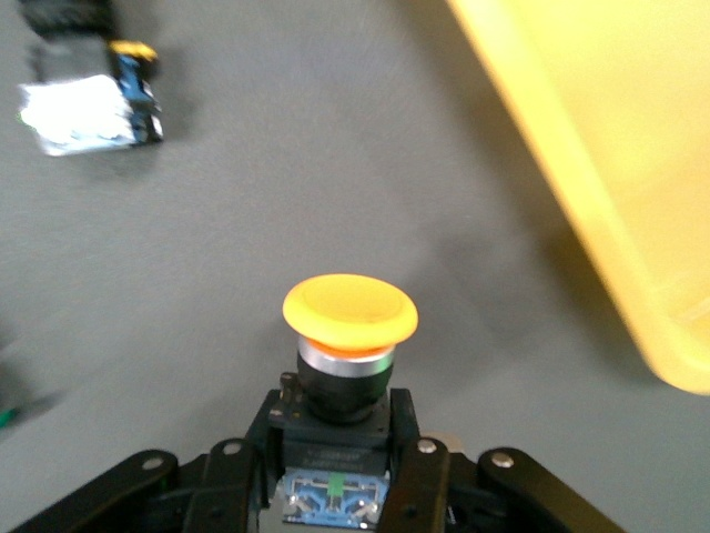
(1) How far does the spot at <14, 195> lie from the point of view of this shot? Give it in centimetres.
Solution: 19.3
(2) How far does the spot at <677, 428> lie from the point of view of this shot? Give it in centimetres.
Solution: 24.3
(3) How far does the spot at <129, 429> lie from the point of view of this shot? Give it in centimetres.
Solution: 22.9
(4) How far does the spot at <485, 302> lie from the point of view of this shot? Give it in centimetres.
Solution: 21.6
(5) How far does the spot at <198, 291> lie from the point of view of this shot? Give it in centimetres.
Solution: 20.9
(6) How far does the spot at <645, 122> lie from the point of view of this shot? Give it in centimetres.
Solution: 19.1
